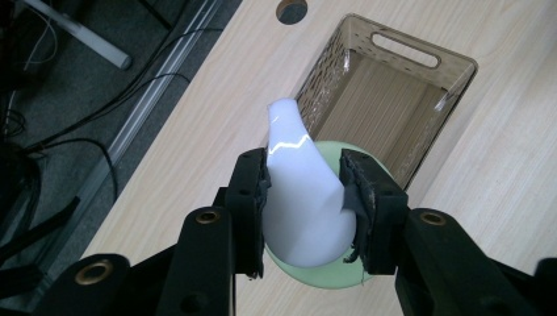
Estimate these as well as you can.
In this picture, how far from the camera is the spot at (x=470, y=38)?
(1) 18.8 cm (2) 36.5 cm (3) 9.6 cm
(2)
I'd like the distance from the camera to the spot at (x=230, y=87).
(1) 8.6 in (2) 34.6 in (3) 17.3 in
(3)
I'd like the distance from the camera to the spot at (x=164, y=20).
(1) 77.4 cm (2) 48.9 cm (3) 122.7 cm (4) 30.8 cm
(3)
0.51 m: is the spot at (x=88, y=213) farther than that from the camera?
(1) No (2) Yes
(2)
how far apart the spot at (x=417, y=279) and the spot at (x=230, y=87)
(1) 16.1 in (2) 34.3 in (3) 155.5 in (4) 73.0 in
(1)
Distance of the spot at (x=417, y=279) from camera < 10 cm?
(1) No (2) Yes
(2)
